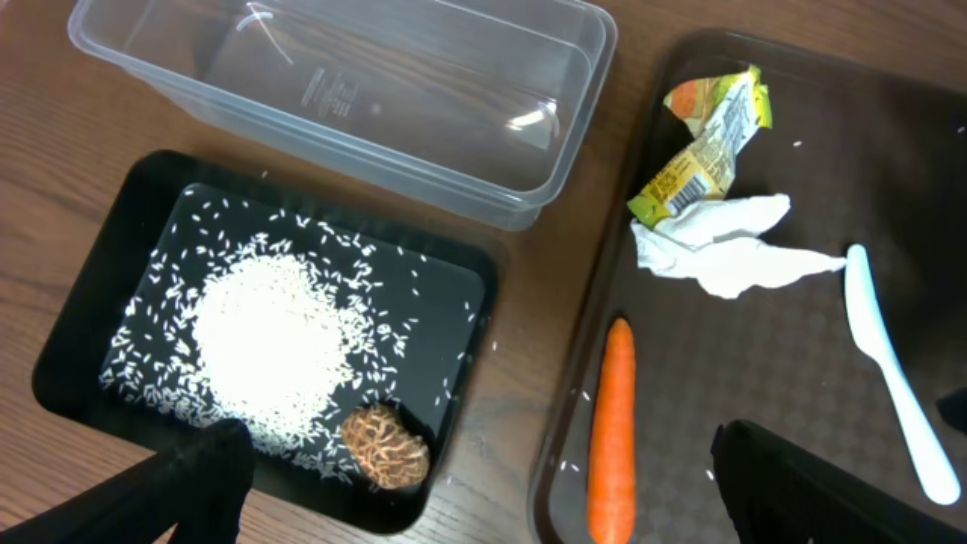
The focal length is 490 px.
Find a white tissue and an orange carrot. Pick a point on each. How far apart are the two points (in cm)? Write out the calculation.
White tissue: pixel (703, 247), depth ~ 32.7 cm
Orange carrot: pixel (612, 503), depth ~ 30.0 cm
Offset across the image ~ 17.3 cm
Depth offset = 32.7 - 30.0 = 2.7 cm
Total distance = sqrt(offset across the image**2 + depth offset**2) = sqrt(17.3**2 + 2.7**2) = 17.5 cm
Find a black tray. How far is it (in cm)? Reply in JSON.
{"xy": [381, 511], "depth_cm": 32.1}
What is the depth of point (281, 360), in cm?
34.9
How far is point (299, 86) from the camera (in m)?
0.394
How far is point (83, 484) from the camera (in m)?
0.340
